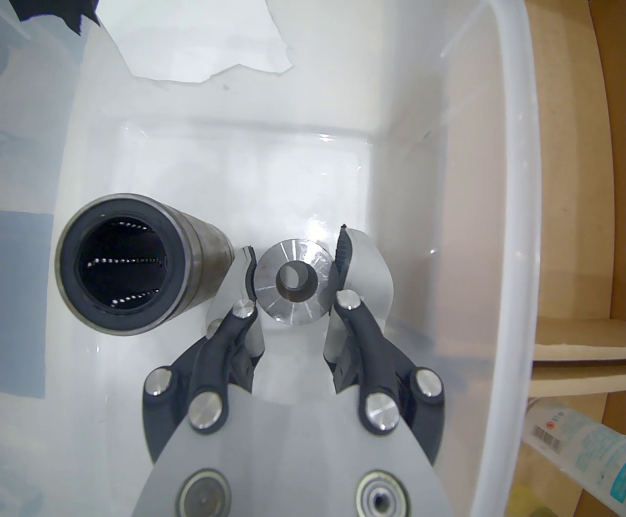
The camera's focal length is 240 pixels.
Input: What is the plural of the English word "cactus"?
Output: The plural of "cactus" is "cacti", though "cactuses" is also accepted.
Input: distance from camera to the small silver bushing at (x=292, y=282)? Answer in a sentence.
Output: The small silver bushing at (x=292, y=282) sits about 10.5 cm away.
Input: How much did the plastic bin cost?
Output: The photo doesn't show a price, so I can't tell what the bin cost.
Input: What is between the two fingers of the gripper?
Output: A small silver metal ring
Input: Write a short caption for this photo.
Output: A robot gripper closes around a small metal ring inside a translucent plastic bin.
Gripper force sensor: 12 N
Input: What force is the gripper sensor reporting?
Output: The gripper force sensor reports 12 N.
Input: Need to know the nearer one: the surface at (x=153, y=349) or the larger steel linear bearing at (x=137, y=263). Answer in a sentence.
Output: Pretty sure it's the larger steel linear bearing at (x=137, y=263).
